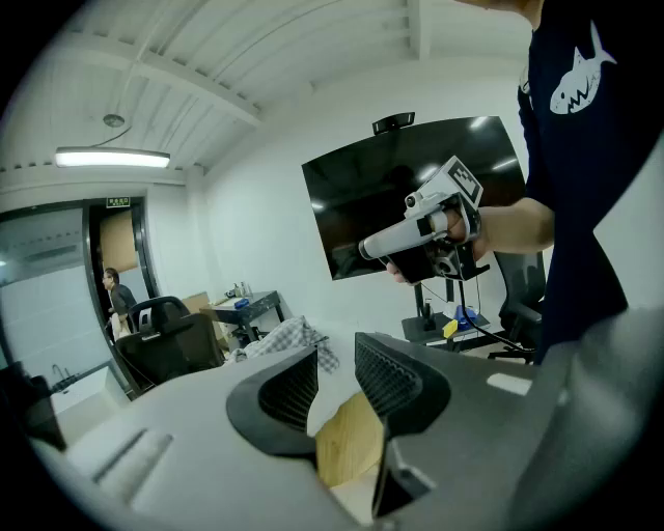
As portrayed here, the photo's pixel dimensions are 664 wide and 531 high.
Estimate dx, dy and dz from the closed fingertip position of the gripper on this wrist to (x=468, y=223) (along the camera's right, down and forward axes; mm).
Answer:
(145, -97, 34)

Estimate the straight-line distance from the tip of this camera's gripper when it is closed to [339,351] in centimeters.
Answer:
35.2

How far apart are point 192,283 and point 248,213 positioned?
4.477 feet

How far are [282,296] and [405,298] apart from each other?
3.989ft

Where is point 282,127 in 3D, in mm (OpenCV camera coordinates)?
(-542, -1424, 1311)

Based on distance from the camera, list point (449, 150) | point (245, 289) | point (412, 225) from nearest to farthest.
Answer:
point (412, 225), point (449, 150), point (245, 289)

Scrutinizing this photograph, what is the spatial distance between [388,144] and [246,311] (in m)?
1.576

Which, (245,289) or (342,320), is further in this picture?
(245,289)

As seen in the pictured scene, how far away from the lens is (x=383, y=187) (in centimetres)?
70.0

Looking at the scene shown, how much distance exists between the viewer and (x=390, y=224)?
0.728 meters

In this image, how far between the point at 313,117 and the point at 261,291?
76.67 inches

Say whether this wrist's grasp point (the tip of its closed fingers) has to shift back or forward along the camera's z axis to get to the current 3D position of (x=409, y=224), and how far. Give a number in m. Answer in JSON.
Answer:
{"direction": "forward", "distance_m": 0.043}

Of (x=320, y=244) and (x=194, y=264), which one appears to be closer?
(x=320, y=244)

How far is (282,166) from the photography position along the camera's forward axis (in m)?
1.376

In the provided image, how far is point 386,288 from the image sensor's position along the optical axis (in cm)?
123.1

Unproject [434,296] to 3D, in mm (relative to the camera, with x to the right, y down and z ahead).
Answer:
(722, 251, 1005)

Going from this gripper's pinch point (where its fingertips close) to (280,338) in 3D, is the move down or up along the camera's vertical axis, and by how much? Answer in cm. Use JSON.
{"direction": "down", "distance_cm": 14.0}

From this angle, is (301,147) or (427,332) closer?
(427,332)

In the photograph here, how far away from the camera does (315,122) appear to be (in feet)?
3.933

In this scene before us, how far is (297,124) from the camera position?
1.259m

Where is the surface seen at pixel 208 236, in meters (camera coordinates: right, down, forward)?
(-1.809, -0.351, 1.884)

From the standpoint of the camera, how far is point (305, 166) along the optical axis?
80.6 cm

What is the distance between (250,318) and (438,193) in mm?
1521

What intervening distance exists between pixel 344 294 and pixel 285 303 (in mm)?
694

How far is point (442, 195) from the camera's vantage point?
0.157 meters

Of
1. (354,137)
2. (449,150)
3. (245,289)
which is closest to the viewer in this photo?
(449,150)

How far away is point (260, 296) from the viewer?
1.544 meters
